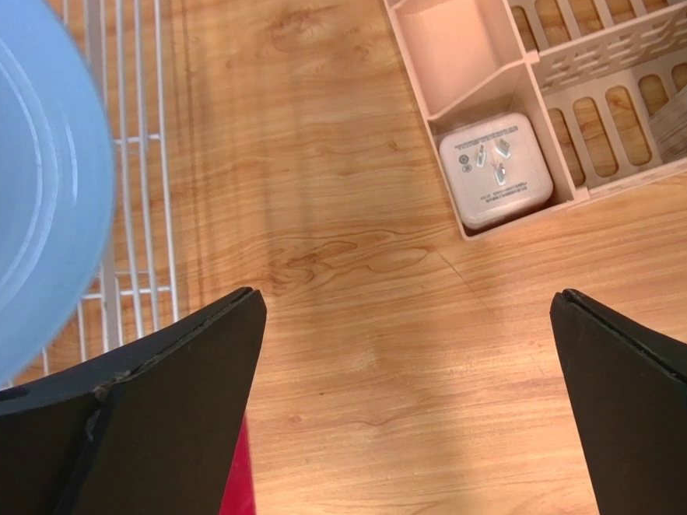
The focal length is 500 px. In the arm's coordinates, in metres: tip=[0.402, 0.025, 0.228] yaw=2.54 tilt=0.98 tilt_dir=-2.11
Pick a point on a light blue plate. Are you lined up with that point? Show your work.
Light blue plate: pixel (12, 141)
Where the gripper would land if lowered straight down: (437, 291)
Offset right in the image ≈ -0.141 m
Offset up in the image ≈ 0.056 m
Image right, in the arm's axes = (cos(yaw), sin(yaw)) = (cos(2.54), sin(2.54)) = (-0.824, 0.566)
Image up, in the arm's axes = (-sin(yaw), cos(yaw)) = (-0.566, -0.824)
Move = offset right * image right + offset up * image up = -0.141 * (-0.824, 0.566) + 0.056 * (-0.566, -0.824) = (0.084, -0.126) m
New position = tip + move = (0.402, 0.025) + (0.084, -0.126) = (0.486, -0.101) m
Length of the move = sqrt(0.084^2 + (-0.126)^2) = 0.151 m
Lined up (within 0.02 m)? 0.151 >= 0.02, so no
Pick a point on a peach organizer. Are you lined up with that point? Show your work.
Peach organizer: pixel (611, 55)
Where the gripper would land if lowered straight down: (437, 291)
Offset right in the image ≈ 0.114 m
Offset up in the image ≈ 0.148 m
Image right, in the arm's axes = (cos(yaw), sin(yaw)) = (cos(2.54), sin(2.54)) = (-0.824, 0.566)
Image up, in the arm's axes = (-sin(yaw), cos(yaw)) = (-0.566, -0.824)
Move = offset right * image right + offset up * image up = 0.114 * (-0.824, 0.566) + 0.148 * (-0.566, -0.824) = (-0.178, -0.057) m
New position = tip + move = (0.402, 0.025) + (-0.178, -0.057) = (0.224, -0.032) m
Length of the move = sqrt((-0.178)^2 + (-0.057)^2) = 0.187 m
Lined up (within 0.02 m)? 0.187 >= 0.02, so no
